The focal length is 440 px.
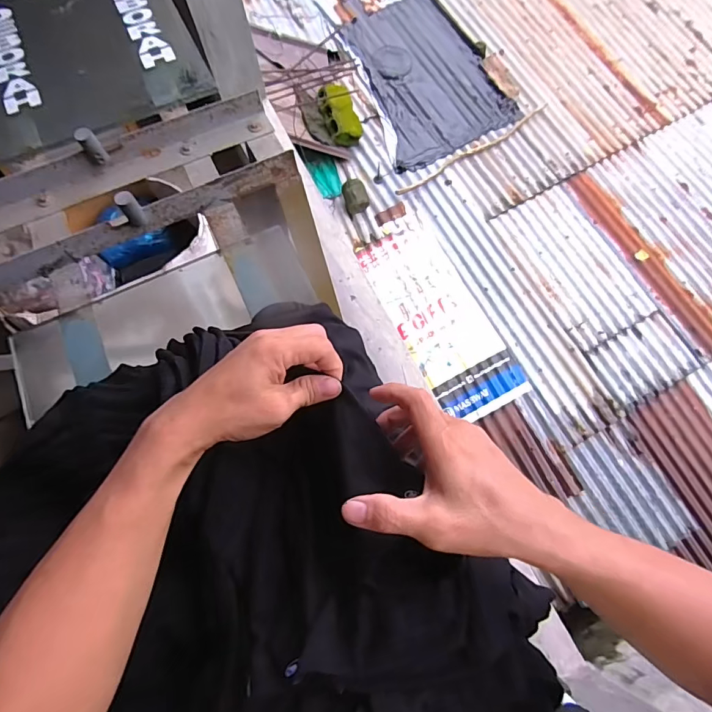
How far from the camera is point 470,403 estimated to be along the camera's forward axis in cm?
263.6

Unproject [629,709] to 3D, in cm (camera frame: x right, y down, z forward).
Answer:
(47.5, 61.1, 74.3)

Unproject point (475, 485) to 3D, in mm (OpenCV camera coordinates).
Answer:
(78, 84, 283)

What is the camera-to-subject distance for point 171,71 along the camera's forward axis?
842mm

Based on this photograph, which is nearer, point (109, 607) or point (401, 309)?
point (109, 607)

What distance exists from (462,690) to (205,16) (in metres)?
1.832

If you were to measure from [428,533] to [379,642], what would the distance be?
0.109 metres

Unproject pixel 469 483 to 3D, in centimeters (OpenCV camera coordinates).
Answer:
(7.4, 8.2, 28.4)

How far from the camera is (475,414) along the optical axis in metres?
2.633

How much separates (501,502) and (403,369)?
39.03 inches

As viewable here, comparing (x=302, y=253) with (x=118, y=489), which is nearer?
(x=118, y=489)

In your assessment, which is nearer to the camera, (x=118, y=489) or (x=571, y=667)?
(x=118, y=489)

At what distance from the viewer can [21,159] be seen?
2.605 ft

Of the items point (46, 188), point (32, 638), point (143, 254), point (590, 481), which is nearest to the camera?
point (32, 638)

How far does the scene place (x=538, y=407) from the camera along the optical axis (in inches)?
104.54

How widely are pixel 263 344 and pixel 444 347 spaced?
251.0cm

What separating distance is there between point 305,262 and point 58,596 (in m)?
0.663

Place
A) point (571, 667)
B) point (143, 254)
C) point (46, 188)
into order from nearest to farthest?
point (46, 188) < point (571, 667) < point (143, 254)

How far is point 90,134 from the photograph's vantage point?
70.2 cm

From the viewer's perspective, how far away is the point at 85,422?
0.477 metres

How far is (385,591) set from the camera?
332 mm

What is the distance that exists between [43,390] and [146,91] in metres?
0.576

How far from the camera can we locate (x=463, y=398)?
2649 millimetres
